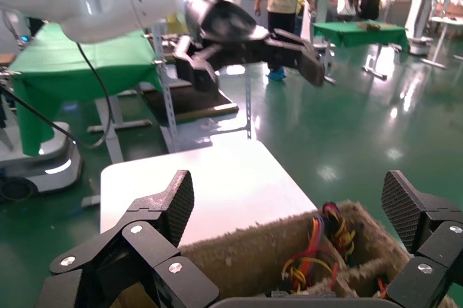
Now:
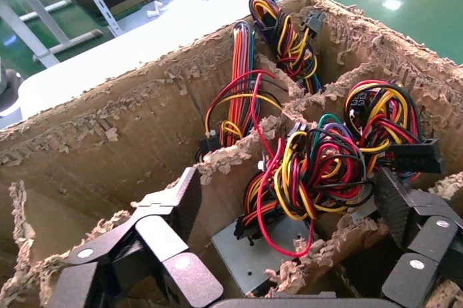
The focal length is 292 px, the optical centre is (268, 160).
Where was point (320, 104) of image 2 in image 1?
[357, 278]
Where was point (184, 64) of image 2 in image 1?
[280, 230]
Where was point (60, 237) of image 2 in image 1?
out of view
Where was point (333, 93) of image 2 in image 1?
[364, 273]
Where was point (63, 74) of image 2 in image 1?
[139, 169]
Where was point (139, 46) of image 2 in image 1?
[203, 164]
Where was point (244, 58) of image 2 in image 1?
[318, 239]
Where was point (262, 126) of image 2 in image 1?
[324, 284]
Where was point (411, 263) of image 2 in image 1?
on the gripper
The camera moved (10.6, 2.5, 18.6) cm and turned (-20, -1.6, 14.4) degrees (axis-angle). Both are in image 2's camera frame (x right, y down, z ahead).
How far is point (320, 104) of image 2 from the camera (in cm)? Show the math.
In image 1: (357, 278)
Lens distortion: small
With the camera's turn undone = (357, 278) rotated by (20, 1.6, -14.4) degrees = (373, 147)
Disparity in x = 373 - 320 = 53 px
Pixels from centre = 373 - 268 = 105 px
Depth = (focal length * move right - pixels from centre * move ahead) / disparity = (292 * 10.6 - 105 * 18.6) / 53 = (3095.2 - 1953) / 53 = 1142.2 / 53 = 21.6 cm
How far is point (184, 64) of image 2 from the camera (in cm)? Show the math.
In image 1: (280, 230)
Lens distortion: small
With the camera's turn undone = (280, 230) rotated by (20, 1.6, -14.4) degrees = (292, 122)
Disparity in x = 292 - 184 = 108 px
Pixels from centre = 292 - 268 = 24 px
Depth = (focal length * move right - pixels from centre * move ahead) / disparity = (292 * 10.6 - 24 * 18.6) / 108 = (3095.2 - 446.4) / 108 = 2648.8 / 108 = 24.5 cm
